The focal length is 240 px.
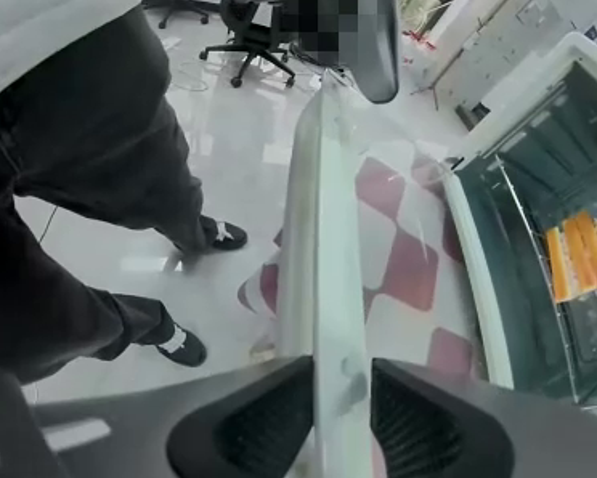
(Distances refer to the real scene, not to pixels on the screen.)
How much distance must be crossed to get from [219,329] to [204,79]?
4.814 ft

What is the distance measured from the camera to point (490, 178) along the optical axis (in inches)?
9.82

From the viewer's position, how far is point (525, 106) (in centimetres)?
18.0

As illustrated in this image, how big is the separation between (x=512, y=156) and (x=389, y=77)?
0.833 ft

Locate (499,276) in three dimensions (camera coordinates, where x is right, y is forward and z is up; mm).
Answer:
(222, 210, -44)

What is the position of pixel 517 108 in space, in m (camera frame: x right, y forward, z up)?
(0.249, 0.189, 0.157)

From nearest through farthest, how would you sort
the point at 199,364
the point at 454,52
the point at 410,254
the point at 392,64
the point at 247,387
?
the point at 247,387 < the point at 392,64 < the point at 410,254 < the point at 199,364 < the point at 454,52

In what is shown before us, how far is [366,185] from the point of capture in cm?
27.2

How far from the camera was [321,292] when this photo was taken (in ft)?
0.377

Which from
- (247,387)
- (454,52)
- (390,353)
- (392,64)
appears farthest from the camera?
(454,52)

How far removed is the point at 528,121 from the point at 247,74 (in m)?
1.756

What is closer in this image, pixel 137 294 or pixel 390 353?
pixel 390 353

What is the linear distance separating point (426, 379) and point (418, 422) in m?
0.015

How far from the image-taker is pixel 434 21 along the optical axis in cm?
201.6

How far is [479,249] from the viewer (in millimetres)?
235

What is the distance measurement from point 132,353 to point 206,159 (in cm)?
84.0

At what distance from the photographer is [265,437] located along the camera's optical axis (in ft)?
0.224

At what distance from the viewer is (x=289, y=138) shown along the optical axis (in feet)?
4.275

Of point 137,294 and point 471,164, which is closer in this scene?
point 471,164

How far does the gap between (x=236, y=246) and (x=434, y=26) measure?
11.100ft

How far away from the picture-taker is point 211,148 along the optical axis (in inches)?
44.65

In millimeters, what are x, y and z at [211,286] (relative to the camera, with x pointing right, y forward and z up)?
(-314, 854, -167)

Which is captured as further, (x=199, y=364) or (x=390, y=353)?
(x=199, y=364)
